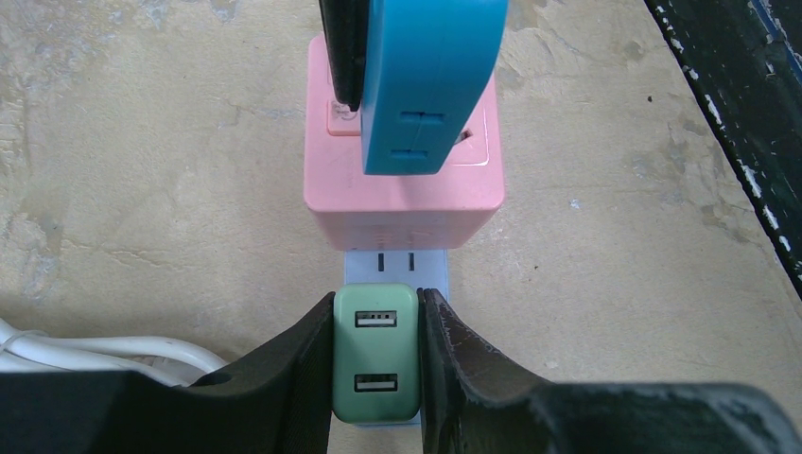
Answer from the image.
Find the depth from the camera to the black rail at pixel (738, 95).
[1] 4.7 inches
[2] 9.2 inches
2

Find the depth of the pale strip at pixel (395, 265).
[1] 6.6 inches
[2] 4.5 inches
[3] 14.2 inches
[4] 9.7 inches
1

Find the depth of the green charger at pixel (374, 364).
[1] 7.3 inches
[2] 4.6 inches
2

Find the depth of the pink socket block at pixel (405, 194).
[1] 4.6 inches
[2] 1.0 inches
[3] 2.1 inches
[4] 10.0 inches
1

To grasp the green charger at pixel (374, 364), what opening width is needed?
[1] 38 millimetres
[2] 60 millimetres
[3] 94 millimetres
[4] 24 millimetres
4

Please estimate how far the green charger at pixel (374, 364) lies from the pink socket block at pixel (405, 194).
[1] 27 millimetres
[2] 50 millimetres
2

